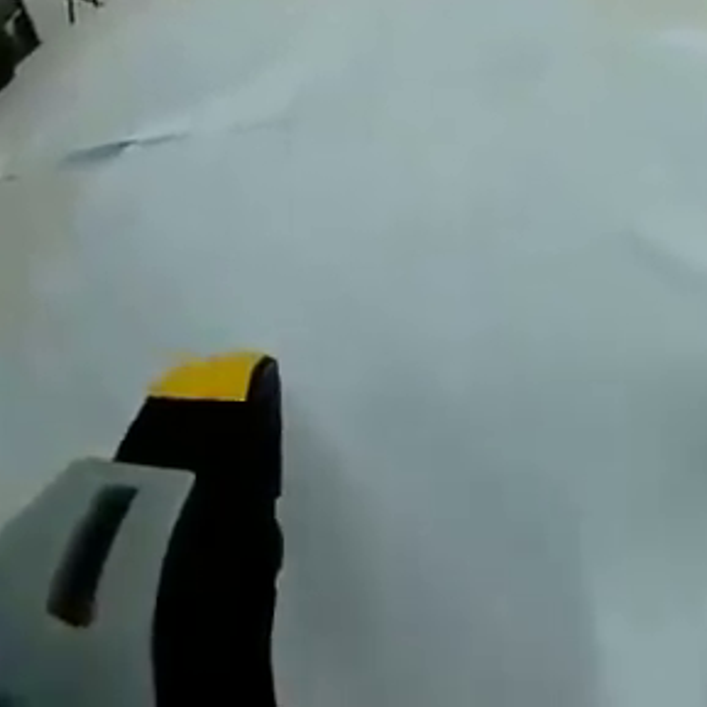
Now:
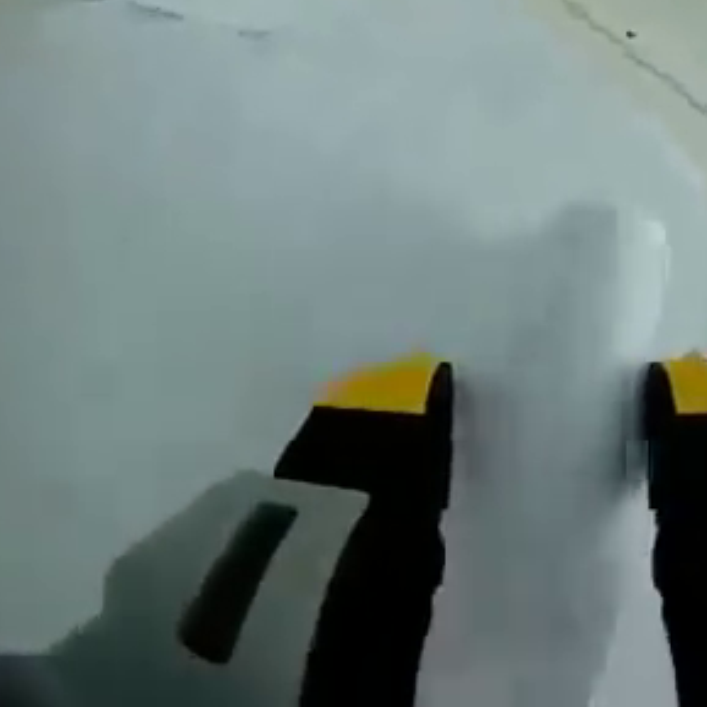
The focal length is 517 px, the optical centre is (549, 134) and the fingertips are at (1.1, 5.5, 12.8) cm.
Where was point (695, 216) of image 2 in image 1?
out of view
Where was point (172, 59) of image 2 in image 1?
[213, 171]
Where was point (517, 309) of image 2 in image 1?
[615, 294]
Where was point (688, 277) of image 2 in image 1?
out of view
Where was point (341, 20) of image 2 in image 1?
[355, 63]
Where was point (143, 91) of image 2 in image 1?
[194, 214]
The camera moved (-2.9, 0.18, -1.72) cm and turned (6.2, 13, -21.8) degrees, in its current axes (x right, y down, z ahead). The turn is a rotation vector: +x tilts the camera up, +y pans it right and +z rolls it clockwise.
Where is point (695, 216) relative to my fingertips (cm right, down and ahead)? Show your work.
Same point in image 1: out of view, so can't triangulate
Depth by eye ≈ 23.5 cm
Right of the camera ≈ 6.9 cm
Down from the camera ≈ 3.9 cm
From the fingertips = (right, down, depth) - fingertips = (6.9, 3.9, 23.5) - (1.1, 5.5, 12.8) = (5.8, -1.6, 10.7) cm
Would closing now pinch that exact spot? no
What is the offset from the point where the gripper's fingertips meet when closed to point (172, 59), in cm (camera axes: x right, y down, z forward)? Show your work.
Same point in image 1: (213, 171)
Lens distortion: too large to triangulate
Depth by eye ≈ 17.3 cm
Right of the camera ≈ -15.8 cm
Down from the camera ≈ -3.1 cm
From the fingertips = (right, down, depth) - fingertips = (-15.8, -3.1, 17.3) - (1.1, 5.5, 12.8) = (-16.9, -8.6, 4.5) cm
Would closing now pinch that exact spot? no
